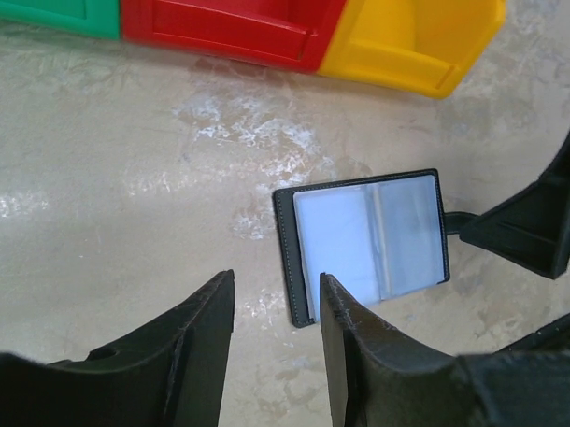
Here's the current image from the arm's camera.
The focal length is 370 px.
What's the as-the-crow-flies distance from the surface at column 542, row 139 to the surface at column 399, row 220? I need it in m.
About 0.221 m.
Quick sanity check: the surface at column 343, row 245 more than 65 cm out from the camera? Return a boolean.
False
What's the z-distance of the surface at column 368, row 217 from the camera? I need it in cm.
About 28.5 cm.
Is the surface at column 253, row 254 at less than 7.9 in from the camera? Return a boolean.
False
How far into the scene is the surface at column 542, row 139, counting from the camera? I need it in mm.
About 383 mm.
